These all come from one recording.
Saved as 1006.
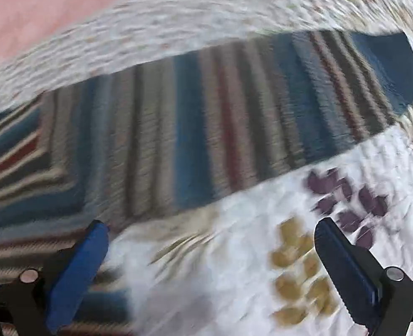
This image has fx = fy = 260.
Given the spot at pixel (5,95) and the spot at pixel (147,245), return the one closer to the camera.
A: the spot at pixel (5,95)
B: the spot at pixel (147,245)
B
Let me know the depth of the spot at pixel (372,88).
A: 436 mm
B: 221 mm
B
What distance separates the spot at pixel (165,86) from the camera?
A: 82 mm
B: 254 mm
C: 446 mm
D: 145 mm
B
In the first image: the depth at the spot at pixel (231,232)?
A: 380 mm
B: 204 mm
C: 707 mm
B
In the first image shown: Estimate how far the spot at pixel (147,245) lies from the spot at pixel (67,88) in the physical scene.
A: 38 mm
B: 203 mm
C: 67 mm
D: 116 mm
B
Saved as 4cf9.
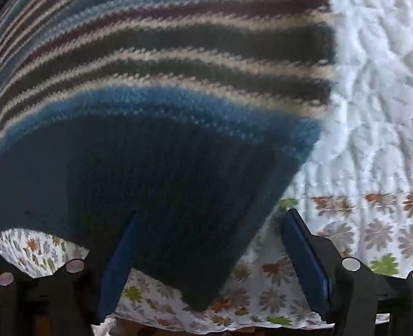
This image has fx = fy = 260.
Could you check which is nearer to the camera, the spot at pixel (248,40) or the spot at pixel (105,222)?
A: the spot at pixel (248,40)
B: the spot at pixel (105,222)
A
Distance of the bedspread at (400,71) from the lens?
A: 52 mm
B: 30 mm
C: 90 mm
C
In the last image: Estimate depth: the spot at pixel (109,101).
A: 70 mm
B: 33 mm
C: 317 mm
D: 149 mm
D
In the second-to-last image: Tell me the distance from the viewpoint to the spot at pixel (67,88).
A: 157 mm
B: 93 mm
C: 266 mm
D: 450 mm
C
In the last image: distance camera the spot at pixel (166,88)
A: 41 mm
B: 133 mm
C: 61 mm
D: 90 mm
B
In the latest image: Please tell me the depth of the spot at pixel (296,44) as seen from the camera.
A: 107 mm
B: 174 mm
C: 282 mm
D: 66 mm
A
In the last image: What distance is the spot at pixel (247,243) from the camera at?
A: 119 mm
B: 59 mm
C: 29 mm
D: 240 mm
A
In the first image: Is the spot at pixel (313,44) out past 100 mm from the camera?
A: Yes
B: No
A
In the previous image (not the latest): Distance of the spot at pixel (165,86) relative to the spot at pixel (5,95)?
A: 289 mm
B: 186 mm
A
